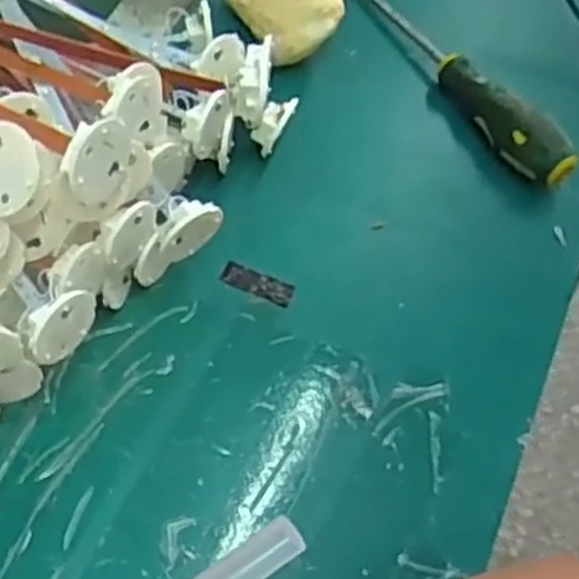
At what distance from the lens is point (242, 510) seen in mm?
407

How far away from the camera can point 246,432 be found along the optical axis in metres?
0.429

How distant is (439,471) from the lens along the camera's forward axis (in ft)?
1.439

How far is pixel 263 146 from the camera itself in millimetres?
513

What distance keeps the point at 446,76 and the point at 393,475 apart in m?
0.282

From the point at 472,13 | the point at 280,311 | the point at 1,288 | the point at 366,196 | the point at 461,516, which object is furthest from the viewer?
the point at 472,13

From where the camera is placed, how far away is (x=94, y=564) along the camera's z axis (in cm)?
38.1

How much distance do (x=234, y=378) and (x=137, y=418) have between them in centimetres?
5.8

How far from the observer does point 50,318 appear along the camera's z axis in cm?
36.0

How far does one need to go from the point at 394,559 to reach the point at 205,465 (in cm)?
10.4

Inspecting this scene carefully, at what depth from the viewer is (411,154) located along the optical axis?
0.557m

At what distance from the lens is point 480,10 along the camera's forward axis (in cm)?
66.4

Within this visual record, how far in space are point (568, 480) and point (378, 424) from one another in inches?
37.29

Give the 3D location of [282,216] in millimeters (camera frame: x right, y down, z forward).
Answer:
(-6, -44, 511)

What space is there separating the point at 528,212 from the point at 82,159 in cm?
30.9

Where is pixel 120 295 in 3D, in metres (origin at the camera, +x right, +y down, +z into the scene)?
(-0.092, 0.003, 0.444)

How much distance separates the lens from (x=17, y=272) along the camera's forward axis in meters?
0.383

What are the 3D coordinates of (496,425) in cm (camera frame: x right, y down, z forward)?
(10.9, 7.3, 45.6)

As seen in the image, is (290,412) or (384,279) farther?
(384,279)

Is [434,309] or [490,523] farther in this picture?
[434,309]

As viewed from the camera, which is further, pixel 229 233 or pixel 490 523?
pixel 229 233

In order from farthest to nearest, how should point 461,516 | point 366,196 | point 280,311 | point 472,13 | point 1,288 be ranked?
1. point 472,13
2. point 366,196
3. point 280,311
4. point 461,516
5. point 1,288

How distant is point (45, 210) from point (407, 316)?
0.216 meters
